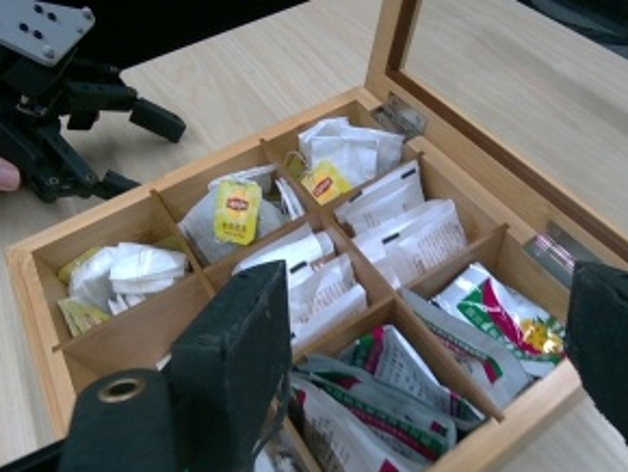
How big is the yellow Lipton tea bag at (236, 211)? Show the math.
True span ≈ 3.0 cm
Opposite edges: (234, 241), (240, 182)
Span in the image = √((240 - 234)² + (241 - 182)²) = 59 px
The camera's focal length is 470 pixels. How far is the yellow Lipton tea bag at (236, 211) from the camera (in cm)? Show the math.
Distance = focal length × true span / span in the image = 470 × 3.0 / 59 = 23.9 cm
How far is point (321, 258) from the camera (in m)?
0.253
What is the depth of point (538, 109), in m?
0.240
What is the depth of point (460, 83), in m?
0.270
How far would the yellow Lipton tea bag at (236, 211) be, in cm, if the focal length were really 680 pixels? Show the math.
Distance = focal length × true span / span in the image = 680 × 3.0 / 59 = 34.6 cm
